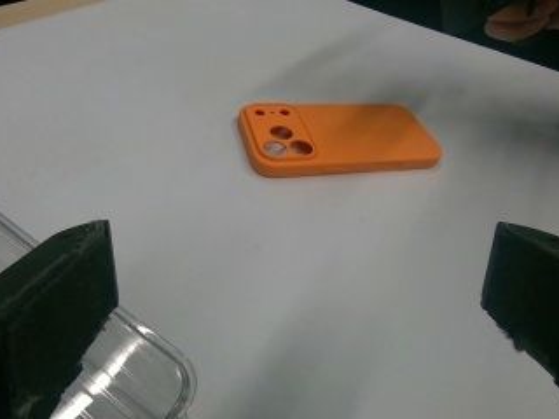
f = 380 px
how far past the point at (320, 329) is the point at (123, 170), depth-wise
In centimetres, please. 5.0 cm
What distance separates the case at (336, 140) from the camera in centimetres? 28.7 cm
For the point at (407, 233) and the point at (39, 266), which is farther from the camera? the point at (407, 233)
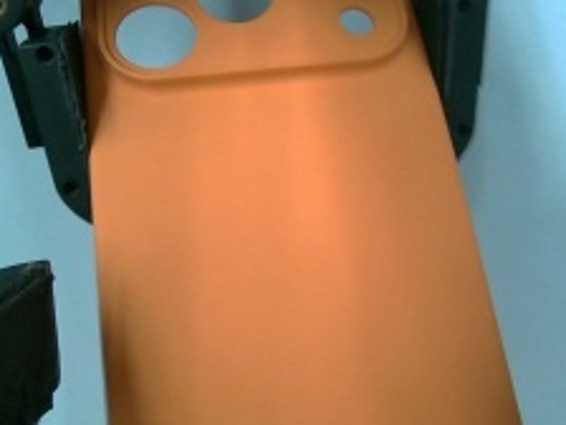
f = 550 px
What distance separates the point at (304, 357) from the camera in centimetres? 10.9 cm
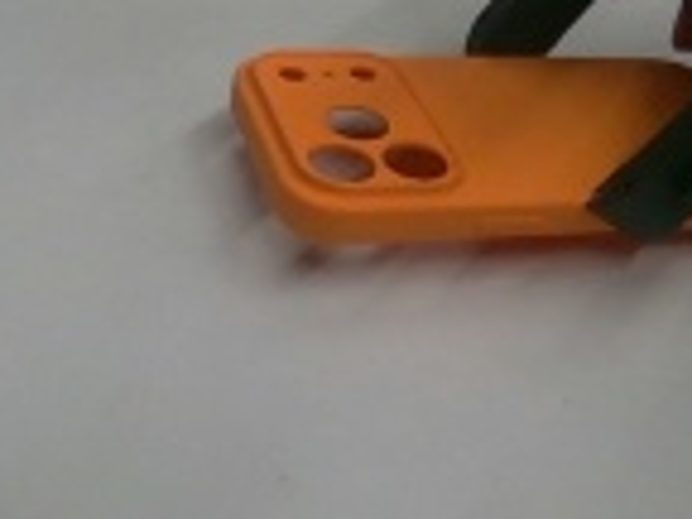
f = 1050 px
What distance separates the case at (473, 136) from the camera in centimetres? 28.3 cm
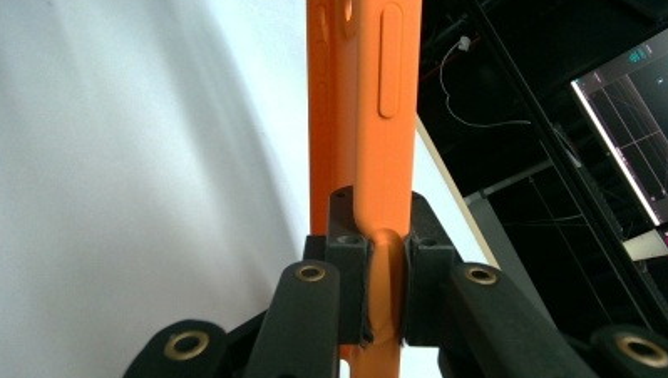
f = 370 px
What distance separates the orange phone case at (364, 114) from the camera in centimetres? 6.9 cm
